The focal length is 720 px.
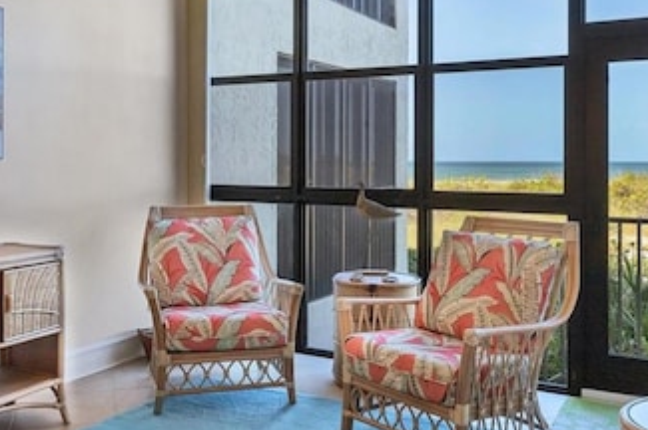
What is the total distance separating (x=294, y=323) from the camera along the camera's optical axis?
12.8 feet

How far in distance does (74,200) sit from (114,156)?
0.42 metres

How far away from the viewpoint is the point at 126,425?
3531 millimetres

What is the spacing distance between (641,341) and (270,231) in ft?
7.67

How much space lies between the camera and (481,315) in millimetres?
3400

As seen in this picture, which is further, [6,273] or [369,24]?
[369,24]

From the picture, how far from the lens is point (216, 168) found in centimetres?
507

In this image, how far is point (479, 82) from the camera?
13.8 feet

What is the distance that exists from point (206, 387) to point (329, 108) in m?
1.94

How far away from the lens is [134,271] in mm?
4745

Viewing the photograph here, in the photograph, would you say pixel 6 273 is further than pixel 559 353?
No

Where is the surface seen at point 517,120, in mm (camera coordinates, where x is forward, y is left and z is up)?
(4114, -1092, 545)

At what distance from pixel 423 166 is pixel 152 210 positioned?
1635 mm

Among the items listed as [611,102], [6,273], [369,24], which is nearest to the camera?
[6,273]

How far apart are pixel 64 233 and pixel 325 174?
1677 millimetres

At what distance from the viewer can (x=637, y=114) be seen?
12.5ft

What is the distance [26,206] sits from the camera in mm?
3941

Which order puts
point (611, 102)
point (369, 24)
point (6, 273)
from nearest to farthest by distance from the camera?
point (6, 273) → point (611, 102) → point (369, 24)

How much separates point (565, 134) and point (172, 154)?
8.51 feet

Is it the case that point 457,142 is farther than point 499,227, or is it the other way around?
point 457,142

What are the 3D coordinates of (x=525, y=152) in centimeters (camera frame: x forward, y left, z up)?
(410, -113, 36)

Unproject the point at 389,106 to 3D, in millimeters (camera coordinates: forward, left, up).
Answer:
(4497, -409, 687)

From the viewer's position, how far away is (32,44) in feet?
12.8
